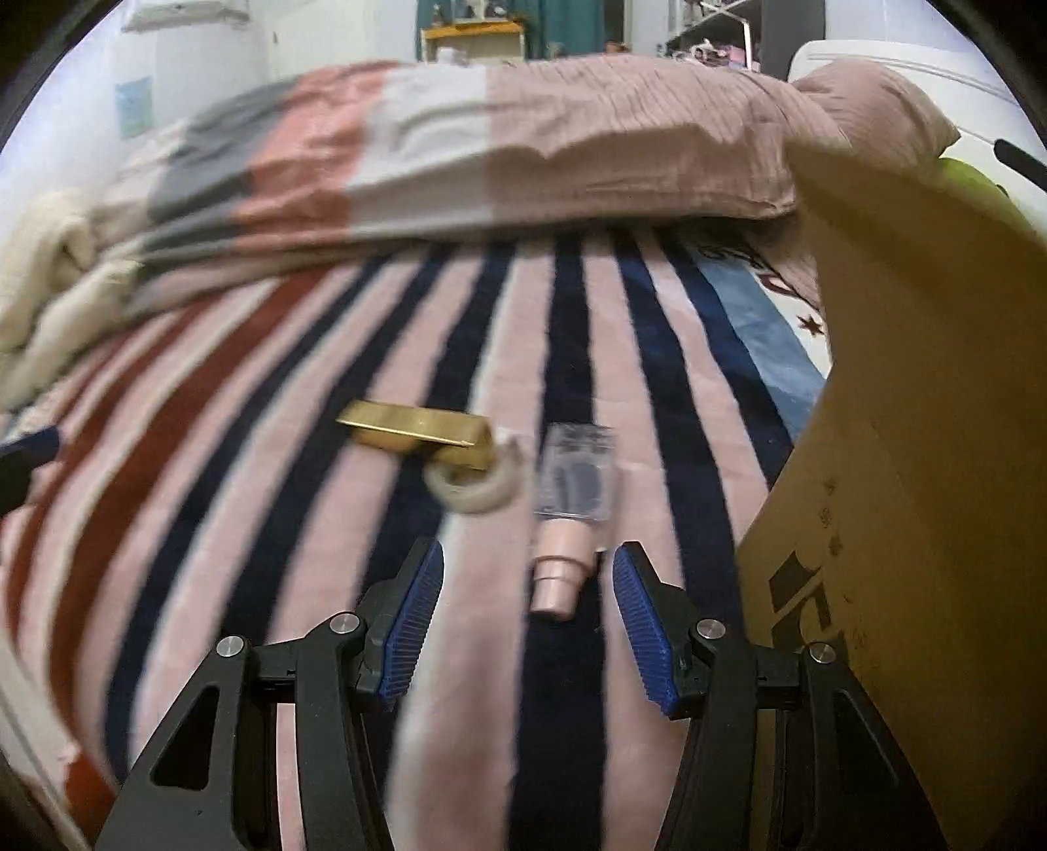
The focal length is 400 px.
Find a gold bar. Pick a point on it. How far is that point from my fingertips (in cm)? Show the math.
Where the fingertips would meet: pixel (524, 558), depth: about 12.9 cm
Gold bar: pixel (459, 438), depth: about 17.9 cm
Forward = object depth - fingertip depth = 17.9 - 12.9 = 5.0 cm
Right of the fingertips: about -2.8 cm
Down from the fingertips: about -4.0 cm
Distance = sqrt(forward^2 + right^2 + down^2) = sqrt(5.0^2 + (-2.8)^2 + (-4.0)^2) = 7.0 cm
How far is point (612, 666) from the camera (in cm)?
13.7
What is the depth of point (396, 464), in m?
0.207
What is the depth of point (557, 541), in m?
0.157
